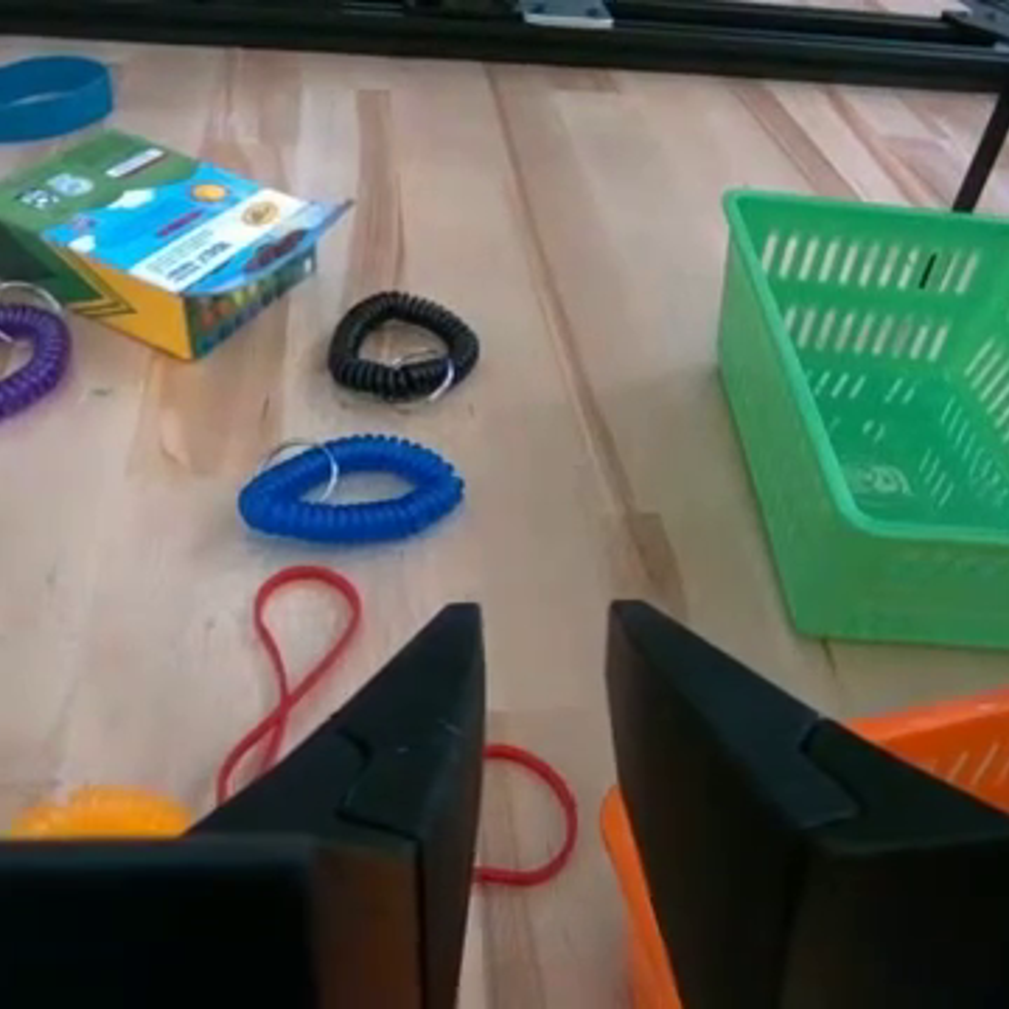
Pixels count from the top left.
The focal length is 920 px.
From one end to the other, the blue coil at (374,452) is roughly 6 cm.
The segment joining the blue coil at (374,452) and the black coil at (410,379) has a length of 4 cm.
